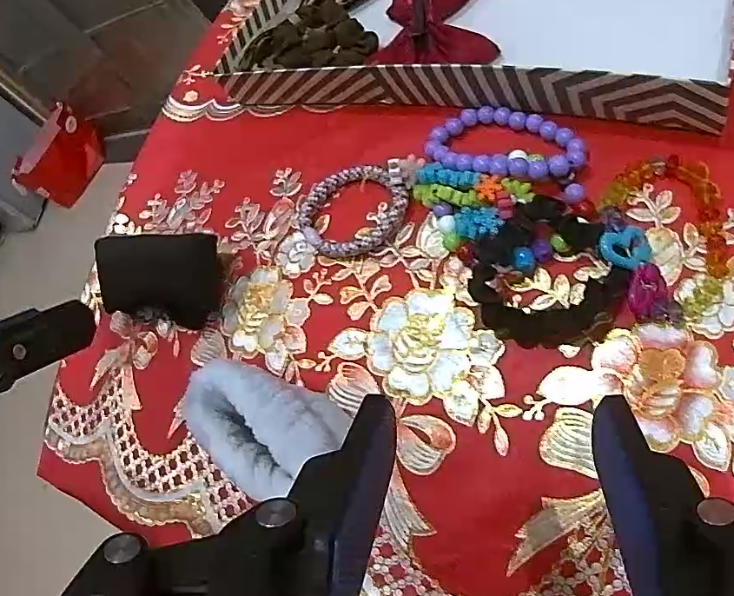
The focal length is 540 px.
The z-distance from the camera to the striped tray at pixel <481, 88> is 25 centimeters.
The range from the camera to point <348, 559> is 8 centimeters.
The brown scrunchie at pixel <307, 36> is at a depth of 34 centimeters.
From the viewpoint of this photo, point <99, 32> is 148 centimeters away.
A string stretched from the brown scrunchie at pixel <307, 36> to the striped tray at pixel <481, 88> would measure 16 centimeters.
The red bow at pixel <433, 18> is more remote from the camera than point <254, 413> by 8 centimeters.
